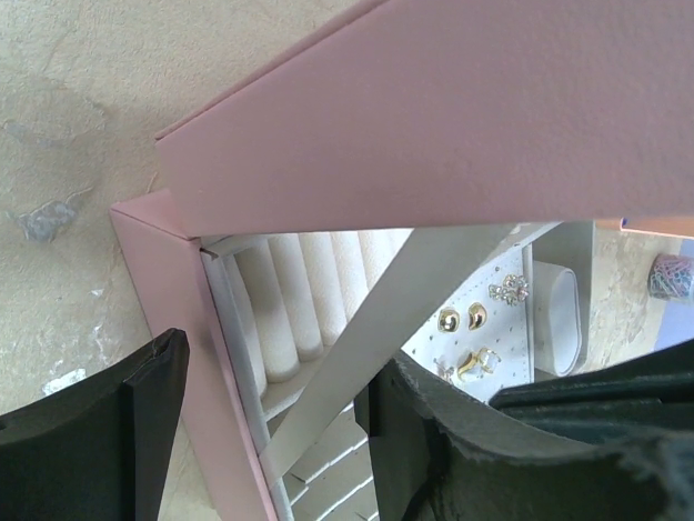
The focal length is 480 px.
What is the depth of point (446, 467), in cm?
6.7
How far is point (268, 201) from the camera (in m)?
0.084
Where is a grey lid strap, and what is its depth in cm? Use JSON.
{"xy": [401, 310], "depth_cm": 7.2}
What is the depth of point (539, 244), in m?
0.266
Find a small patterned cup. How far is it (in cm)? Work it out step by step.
Location: (682, 279)
Edge pixels: (678, 303), (687, 257)
Span in the image = sqrt((687 - 678)^2 + (303 - 257)^2) = 47 px
Physical span ≈ 5.8 cm
Distance = focal length * physical span / span in the image = 480 * 5.8 / 47 = 59.2 cm
